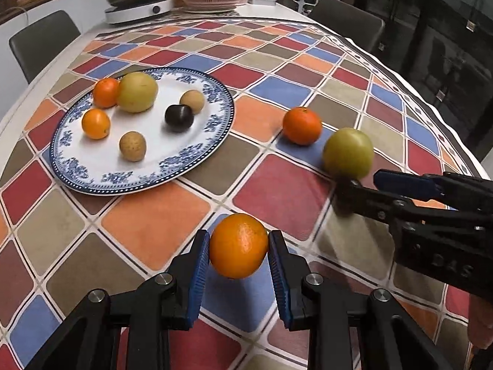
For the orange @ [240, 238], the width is 28 mm.
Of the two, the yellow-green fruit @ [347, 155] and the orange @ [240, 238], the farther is the yellow-green fruit.
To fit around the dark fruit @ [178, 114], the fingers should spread 28 mm.
